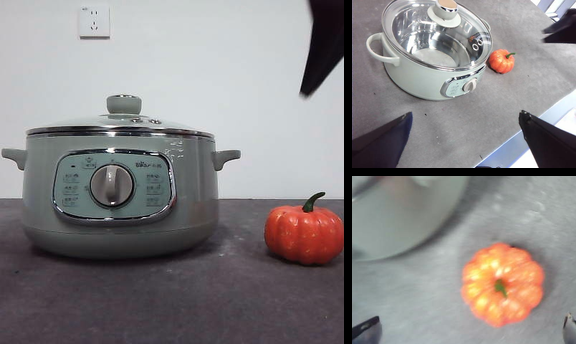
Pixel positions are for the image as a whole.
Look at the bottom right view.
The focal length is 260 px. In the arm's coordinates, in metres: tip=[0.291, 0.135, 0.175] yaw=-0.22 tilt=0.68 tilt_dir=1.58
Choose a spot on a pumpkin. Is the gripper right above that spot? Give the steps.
Pumpkin: pixel (503, 283)
Going straight down, the gripper lands at: (498, 337)
Gap right in the image ≈ 0.010 m
Gap up in the image ≈ 0.048 m
Image right, in the arm's axes = (cos(yaw), sin(yaw)) = (cos(-0.22), sin(-0.22)) = (0.976, -0.218)
Image up, in the arm's axes = (-sin(yaw), cos(yaw)) = (0.218, 0.976)
Move = gap right · image right + gap up · image up = 0.010 · (0.976, -0.218) + 0.048 · (0.218, 0.976) = (0.020, 0.045) m
New position = tip + move = (0.291, 0.135) + (0.020, 0.045) = (0.311, 0.180) m
Length of the move = √(0.020² + 0.045²) = 0.049 m
Lined up (within 0.02 m)? 0.049 ≥ 0.02, so no
